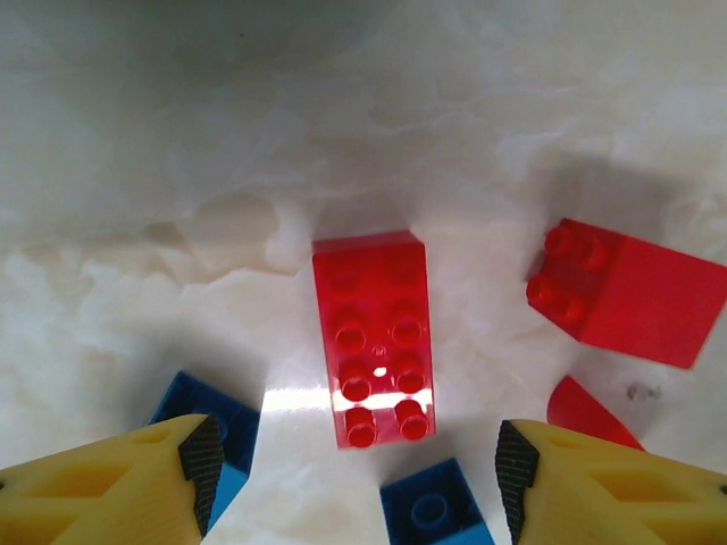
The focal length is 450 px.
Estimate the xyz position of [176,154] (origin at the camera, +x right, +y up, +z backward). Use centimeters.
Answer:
(-5.2, 3.5, -12.9)

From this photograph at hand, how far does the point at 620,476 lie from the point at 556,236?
0.084 meters

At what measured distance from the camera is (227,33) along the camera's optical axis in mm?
121

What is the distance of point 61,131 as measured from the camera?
4.89 inches

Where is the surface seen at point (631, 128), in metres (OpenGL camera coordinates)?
(0.086, 0.046, -0.139)

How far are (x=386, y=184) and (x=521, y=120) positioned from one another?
45 millimetres

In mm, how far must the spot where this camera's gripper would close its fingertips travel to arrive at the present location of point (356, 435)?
47

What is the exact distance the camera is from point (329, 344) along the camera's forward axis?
5.09 inches

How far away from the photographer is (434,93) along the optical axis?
131 millimetres

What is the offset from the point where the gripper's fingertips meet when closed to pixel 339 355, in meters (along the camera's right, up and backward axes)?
(-0.006, 0.011, -0.037)

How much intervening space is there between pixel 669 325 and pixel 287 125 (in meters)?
0.122

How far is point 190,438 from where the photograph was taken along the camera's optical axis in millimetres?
79

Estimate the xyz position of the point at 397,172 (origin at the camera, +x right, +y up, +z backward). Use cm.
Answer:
(1.2, 3.2, -13.6)

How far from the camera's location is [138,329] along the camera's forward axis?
0.467ft

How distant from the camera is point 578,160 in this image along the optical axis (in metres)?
0.140

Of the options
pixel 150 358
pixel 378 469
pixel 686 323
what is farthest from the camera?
pixel 378 469

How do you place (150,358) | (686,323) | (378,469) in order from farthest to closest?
(378,469) > (150,358) > (686,323)

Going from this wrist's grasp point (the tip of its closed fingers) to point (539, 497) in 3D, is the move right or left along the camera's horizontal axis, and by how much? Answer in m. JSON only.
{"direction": "right", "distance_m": 0.030}

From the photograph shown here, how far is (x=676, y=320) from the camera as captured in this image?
12.4cm

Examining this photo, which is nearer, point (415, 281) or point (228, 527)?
point (415, 281)

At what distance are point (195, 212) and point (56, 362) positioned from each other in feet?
0.224

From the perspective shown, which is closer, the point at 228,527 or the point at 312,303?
the point at 312,303

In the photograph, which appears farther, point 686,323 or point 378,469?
point 378,469

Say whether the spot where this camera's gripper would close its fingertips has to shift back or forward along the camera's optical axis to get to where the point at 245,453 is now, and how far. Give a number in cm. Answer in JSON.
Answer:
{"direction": "forward", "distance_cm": 4.0}

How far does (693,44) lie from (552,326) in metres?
0.096

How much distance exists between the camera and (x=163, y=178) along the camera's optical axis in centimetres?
13.0

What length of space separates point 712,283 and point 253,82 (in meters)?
0.139
